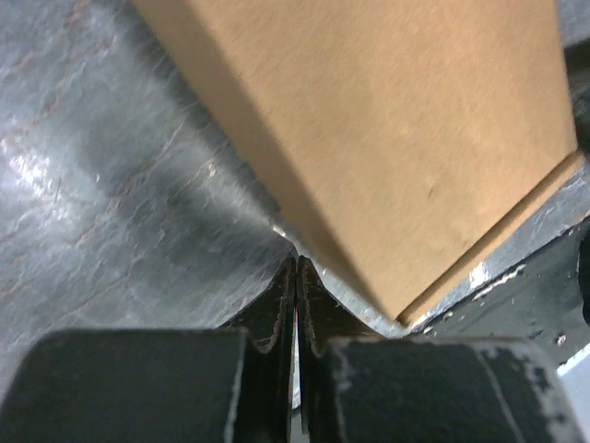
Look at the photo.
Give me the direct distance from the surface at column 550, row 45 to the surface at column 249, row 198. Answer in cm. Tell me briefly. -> approx 10.8 centimeters
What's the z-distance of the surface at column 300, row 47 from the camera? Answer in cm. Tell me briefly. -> Somewhere near 7.7 centimeters.
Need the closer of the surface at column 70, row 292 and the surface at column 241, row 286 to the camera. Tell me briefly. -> The surface at column 70, row 292.
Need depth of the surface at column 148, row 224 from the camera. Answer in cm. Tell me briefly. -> Maybe 12.4 centimeters.
